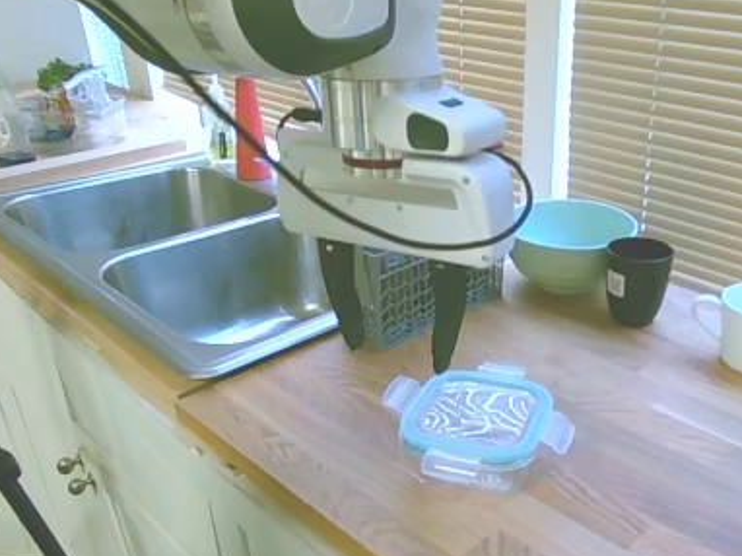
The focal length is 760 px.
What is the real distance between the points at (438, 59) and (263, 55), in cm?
13.6
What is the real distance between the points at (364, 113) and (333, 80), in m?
0.030
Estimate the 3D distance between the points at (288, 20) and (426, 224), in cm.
17.1
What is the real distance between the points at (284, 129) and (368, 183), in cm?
9.4
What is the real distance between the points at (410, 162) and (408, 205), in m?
0.037
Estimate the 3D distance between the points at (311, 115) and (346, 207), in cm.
7.4
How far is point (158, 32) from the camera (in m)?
0.456
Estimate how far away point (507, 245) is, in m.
0.530
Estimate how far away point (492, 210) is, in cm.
50.6
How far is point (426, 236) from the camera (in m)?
0.540
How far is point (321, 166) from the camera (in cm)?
56.6
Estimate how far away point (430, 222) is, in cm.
53.4
